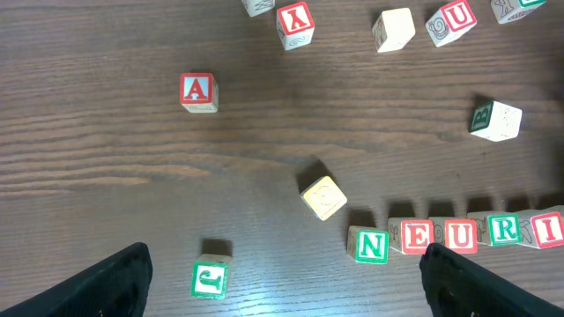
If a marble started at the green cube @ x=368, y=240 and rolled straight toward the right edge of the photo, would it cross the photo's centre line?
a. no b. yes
a. no
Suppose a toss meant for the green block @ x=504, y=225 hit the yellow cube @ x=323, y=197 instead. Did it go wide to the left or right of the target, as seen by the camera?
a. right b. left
b. left
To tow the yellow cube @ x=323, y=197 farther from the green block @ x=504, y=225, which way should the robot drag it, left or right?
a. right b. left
b. left
